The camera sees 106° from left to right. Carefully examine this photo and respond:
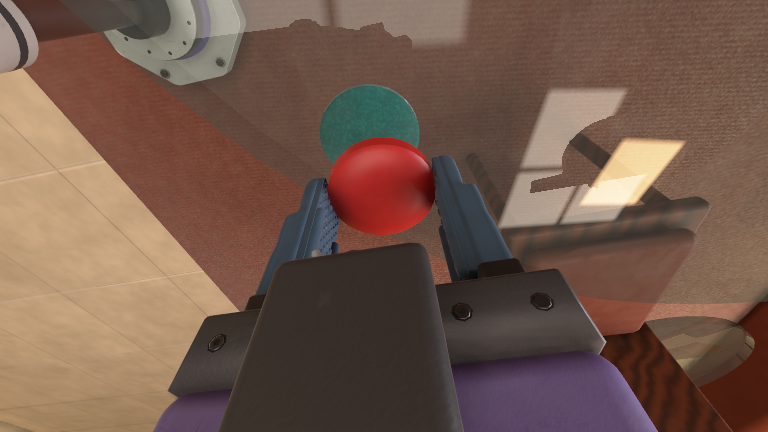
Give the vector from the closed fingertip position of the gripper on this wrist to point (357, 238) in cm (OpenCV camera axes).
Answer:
(-11.6, 11.4, 111.5)

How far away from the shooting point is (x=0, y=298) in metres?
1.485

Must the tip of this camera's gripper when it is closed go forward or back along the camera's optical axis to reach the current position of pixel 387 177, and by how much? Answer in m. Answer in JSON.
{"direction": "back", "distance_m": 0.020}

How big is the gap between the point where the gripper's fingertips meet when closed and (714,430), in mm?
1051

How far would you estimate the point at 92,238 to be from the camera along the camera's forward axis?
4.081 ft

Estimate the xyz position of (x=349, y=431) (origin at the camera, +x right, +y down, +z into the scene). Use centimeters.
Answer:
(-0.4, 2.5, 3.4)

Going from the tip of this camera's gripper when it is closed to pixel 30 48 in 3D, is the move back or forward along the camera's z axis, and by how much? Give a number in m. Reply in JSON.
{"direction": "forward", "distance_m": 0.247}

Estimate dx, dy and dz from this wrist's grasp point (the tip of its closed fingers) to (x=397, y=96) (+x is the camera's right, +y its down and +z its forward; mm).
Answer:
(9, -62, 29)

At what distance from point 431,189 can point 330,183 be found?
5.1 cm

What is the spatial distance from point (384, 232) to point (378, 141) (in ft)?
0.171

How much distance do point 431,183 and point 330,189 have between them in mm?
51

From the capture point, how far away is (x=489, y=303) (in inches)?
2.63

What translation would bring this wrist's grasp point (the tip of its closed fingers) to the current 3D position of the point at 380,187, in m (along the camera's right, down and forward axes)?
(-0.001, 0.001, -0.016)

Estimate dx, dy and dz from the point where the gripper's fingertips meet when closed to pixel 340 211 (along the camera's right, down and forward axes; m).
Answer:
(-0.022, 0.012, -0.005)

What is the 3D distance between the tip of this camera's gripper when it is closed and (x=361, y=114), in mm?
65

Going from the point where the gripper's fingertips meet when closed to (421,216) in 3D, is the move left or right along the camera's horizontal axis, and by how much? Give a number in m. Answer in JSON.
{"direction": "right", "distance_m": 0.021}

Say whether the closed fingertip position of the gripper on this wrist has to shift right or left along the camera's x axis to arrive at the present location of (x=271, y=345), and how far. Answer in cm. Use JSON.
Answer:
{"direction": "left", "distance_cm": 1.7}

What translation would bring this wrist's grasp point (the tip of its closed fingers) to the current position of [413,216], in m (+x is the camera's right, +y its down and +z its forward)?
(0.017, 0.015, -0.003)

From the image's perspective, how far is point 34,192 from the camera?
109.3 centimetres

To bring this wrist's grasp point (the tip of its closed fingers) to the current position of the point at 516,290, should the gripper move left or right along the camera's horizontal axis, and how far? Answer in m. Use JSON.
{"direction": "right", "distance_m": 0.032}
